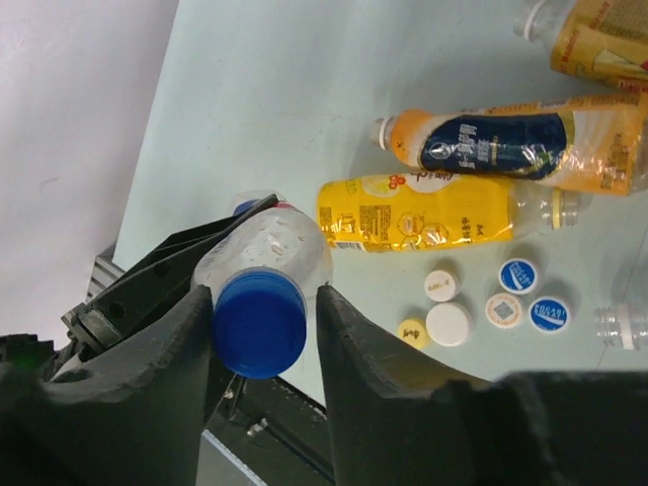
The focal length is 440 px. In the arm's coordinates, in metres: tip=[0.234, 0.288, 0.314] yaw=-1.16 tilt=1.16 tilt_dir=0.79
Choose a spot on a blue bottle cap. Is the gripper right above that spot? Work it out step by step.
Blue bottle cap: at (260, 316)
Where the gripper would land: (263, 295)
Offset right in the image: about 0.007 m
Offset up in the image: about -0.006 m
Image right, in the arm's axes = (cos(yaw), sin(yaw)) = (cos(-1.16), sin(-1.16)) = (0.399, -0.917)
Image up, in the arm's axes = (-sin(yaw), cos(yaw)) = (0.917, 0.399)
Move = offset right * image right + offset up * image up = 0.007 * (0.399, -0.917) + (-0.006) * (0.917, 0.399) = (-0.003, -0.009) m
New position = tip + move = (0.234, 0.288) + (-0.003, -0.009) = (0.231, 0.279) m
Length of the move = sqrt((-0.003)^2 + (-0.009)^2) = 0.009 m
Lined up (within 0.02 m)? 0.009 < 0.02, so yes
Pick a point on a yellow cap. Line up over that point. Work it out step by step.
Yellow cap: at (409, 328)
Where the gripper would land: (263, 295)
Offset right in the image: about -0.075 m (measured in the arm's xy plane; from this camera angle, the point appears right of the landing spot)
Offset up in the image: about -0.027 m
Image right, in the arm's axes = (cos(yaw), sin(yaw)) = (cos(-1.16), sin(-1.16)) = (0.399, -0.917)
Image up, in the arm's axes = (-sin(yaw), cos(yaw)) = (0.917, 0.399)
Move = offset right * image right + offset up * image up = -0.075 * (0.399, -0.917) + (-0.027) * (0.917, 0.399) = (-0.055, 0.058) m
New position = tip + move = (0.234, 0.288) + (-0.055, 0.058) = (0.179, 0.346) m
Length of the move = sqrt((-0.055)^2 + 0.058^2) = 0.080 m
Lined up before moving (within 0.02 m)? 0.080 >= 0.02, so no
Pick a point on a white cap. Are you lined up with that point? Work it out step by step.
White cap: at (449, 318)
Where the gripper would land: (263, 295)
Offset right in the image: about -0.038 m (measured in the arm's xy plane; from this camera angle, the point appears right of the landing spot)
Offset up in the image: about -0.017 m
Image right, in the arm's axes = (cos(yaw), sin(yaw)) = (cos(-1.16), sin(-1.16)) = (0.399, -0.917)
Image up, in the arm's axes = (-sin(yaw), cos(yaw)) = (0.917, 0.399)
Move = offset right * image right + offset up * image up = -0.038 * (0.399, -0.917) + (-0.017) * (0.917, 0.399) = (-0.031, 0.028) m
New position = tip + move = (0.234, 0.288) + (-0.031, 0.028) = (0.203, 0.316) m
Length of the move = sqrt((-0.031)^2 + 0.028^2) = 0.042 m
Lined up (within 0.02 m)? 0.042 >= 0.02, so no
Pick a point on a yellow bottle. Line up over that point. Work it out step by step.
Yellow bottle: at (427, 210)
Where the gripper would land: (263, 295)
Offset right in the image: about -0.038 m (measured in the arm's xy plane; from this camera angle, the point appears right of the landing spot)
Offset up in the image: about 0.076 m
Image right, in the arm's axes = (cos(yaw), sin(yaw)) = (cos(-1.16), sin(-1.16)) = (0.399, -0.917)
Image up, in the arm's axes = (-sin(yaw), cos(yaw)) = (0.917, 0.399)
Move = offset right * image right + offset up * image up = -0.038 * (0.399, -0.917) + 0.076 * (0.917, 0.399) = (0.055, 0.065) m
New position = tip + move = (0.234, 0.288) + (0.055, 0.065) = (0.289, 0.353) m
Length of the move = sqrt(0.055^2 + 0.065^2) = 0.085 m
Lined up before moving (within 0.02 m)? 0.085 >= 0.02, so no
